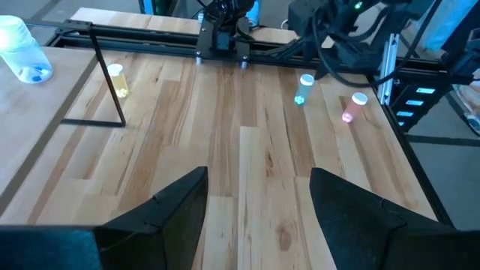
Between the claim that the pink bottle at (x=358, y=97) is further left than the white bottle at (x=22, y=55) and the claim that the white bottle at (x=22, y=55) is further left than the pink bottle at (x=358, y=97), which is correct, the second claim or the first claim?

The second claim.

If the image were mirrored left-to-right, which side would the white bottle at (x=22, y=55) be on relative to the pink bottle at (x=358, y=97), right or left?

Right.

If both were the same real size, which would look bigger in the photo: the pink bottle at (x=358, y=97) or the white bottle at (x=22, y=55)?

The white bottle.

